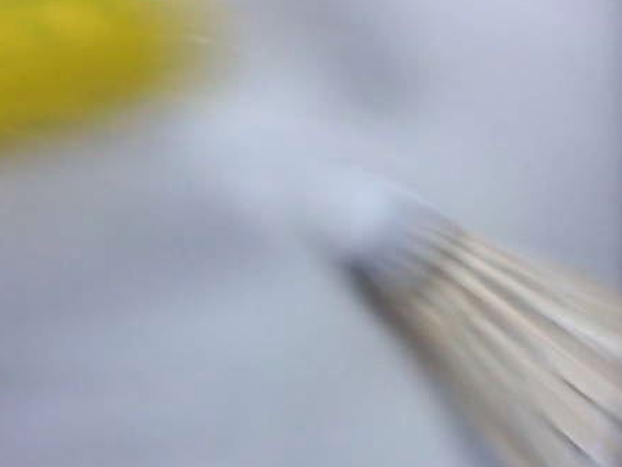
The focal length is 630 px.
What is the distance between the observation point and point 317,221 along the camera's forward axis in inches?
7.28

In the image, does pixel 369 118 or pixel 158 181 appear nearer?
pixel 158 181

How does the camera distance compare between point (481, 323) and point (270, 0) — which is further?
point (481, 323)

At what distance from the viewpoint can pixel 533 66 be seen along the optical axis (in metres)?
0.226

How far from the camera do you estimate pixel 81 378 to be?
154mm

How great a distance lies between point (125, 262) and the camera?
0.160 meters

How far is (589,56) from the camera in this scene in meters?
0.238

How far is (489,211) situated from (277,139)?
7.9 cm

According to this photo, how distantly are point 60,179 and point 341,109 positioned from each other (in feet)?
0.265

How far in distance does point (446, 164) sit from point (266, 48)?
6.8cm

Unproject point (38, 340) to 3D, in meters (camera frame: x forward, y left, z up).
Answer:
(0.150, 0.063, -0.025)

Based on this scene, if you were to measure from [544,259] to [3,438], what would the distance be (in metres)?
0.176

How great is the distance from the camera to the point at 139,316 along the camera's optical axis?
161 mm

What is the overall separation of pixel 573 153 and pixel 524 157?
2.4 cm

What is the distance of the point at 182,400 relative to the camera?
0.539 ft

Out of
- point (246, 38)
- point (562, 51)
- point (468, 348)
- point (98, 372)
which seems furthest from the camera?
point (562, 51)

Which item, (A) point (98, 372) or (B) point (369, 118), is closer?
(A) point (98, 372)

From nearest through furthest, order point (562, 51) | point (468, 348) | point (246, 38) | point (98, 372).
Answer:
point (98, 372) < point (246, 38) < point (468, 348) < point (562, 51)

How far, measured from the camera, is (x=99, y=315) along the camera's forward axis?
0.515 ft

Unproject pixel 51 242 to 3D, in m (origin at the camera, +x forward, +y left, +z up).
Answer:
(0.153, 0.061, -0.002)

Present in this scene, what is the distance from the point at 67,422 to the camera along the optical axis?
0.498ft

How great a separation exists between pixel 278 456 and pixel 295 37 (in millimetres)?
119

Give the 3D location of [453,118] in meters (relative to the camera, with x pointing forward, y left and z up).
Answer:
(0.209, -0.047, 0.038)
